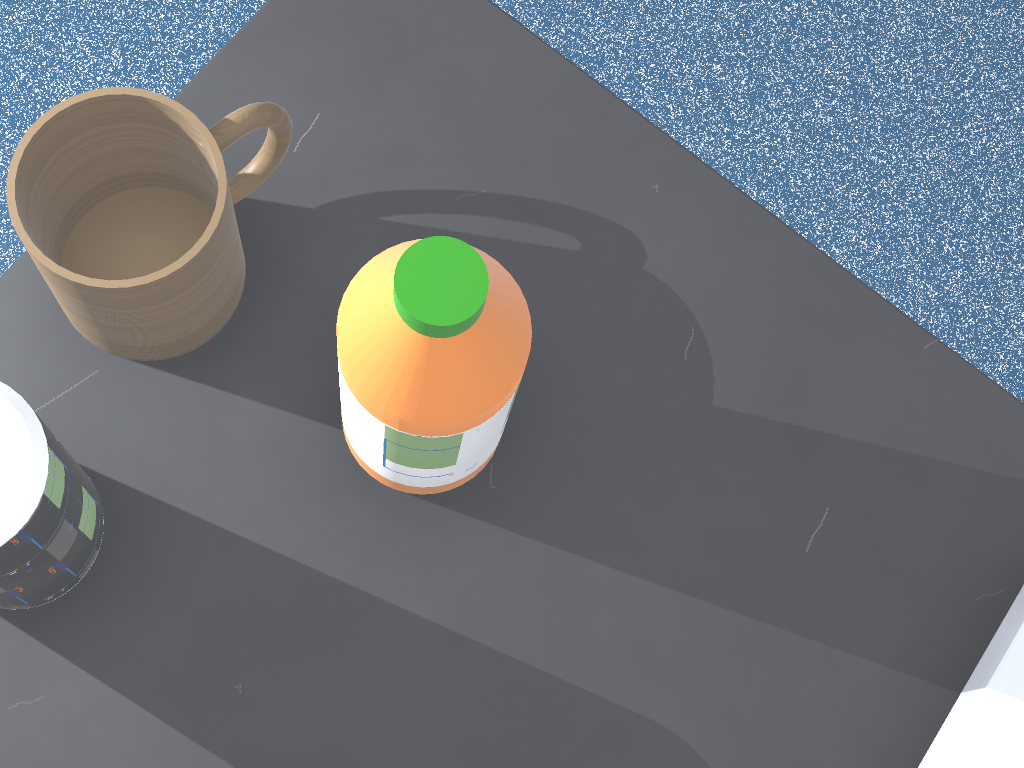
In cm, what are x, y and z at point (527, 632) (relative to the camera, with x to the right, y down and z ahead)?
(0.6, 10.1, 63.8)

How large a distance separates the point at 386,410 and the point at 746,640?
0.203m

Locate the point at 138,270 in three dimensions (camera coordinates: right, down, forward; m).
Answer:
(-0.157, -0.048, 0.660)

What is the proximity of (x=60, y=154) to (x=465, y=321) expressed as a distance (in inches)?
8.23

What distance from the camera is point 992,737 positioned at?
615 millimetres

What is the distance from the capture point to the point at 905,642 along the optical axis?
0.651 meters

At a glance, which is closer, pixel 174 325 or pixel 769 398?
pixel 174 325

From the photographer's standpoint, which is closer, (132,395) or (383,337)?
(383,337)

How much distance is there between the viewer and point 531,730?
2.060ft

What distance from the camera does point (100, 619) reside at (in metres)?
0.625

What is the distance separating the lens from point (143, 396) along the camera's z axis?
2.133 ft

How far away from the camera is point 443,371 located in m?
0.518

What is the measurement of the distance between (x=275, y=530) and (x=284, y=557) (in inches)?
0.46

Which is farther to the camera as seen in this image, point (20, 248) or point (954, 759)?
point (20, 248)

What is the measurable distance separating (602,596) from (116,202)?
26.5 cm

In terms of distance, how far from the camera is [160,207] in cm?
66.9

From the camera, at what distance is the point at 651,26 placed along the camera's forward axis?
1463 millimetres
